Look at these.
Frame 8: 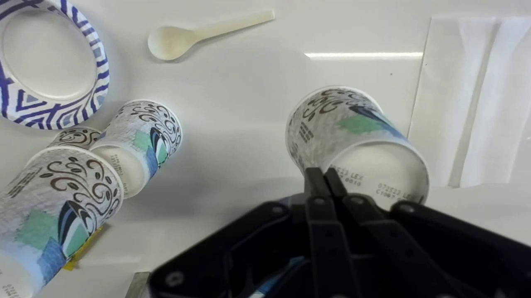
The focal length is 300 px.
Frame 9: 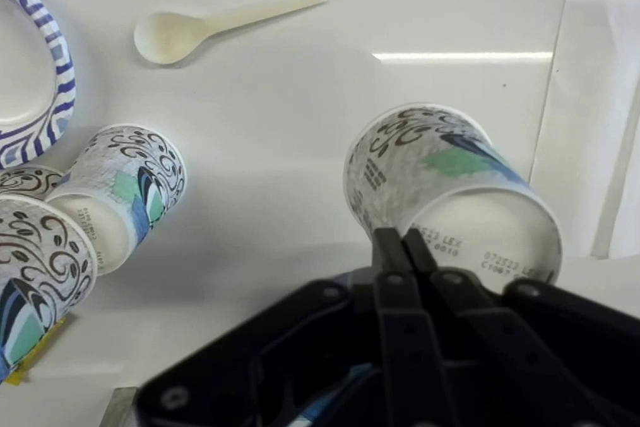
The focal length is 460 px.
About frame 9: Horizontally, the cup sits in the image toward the left.
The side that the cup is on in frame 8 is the left.
